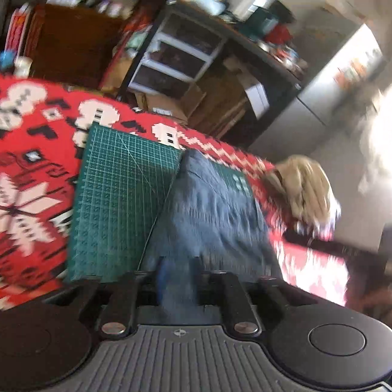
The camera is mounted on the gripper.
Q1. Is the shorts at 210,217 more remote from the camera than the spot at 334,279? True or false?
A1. false

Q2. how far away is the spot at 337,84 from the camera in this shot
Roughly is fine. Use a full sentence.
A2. The camera is separated from the spot at 337,84 by 115 centimetres.

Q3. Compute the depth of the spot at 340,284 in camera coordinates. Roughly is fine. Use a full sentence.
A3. Seen from the camera, the spot at 340,284 lies at a depth of 44 centimetres.

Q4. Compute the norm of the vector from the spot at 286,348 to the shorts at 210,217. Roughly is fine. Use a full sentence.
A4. A straight line from the spot at 286,348 to the shorts at 210,217 would be 21 centimetres long.

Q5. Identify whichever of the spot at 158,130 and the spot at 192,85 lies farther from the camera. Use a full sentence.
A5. Of the pair the spot at 158,130 and the spot at 192,85, the one farther out is the spot at 192,85.

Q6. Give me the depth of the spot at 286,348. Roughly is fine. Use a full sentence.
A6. In camera coordinates, the spot at 286,348 has a depth of 5 centimetres.

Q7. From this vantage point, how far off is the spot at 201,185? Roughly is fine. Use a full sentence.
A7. From the lens, the spot at 201,185 is about 26 centimetres away.

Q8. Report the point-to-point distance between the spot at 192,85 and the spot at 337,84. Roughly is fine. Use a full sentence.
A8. A string stretched from the spot at 192,85 to the spot at 337,84 would measure 102 centimetres.

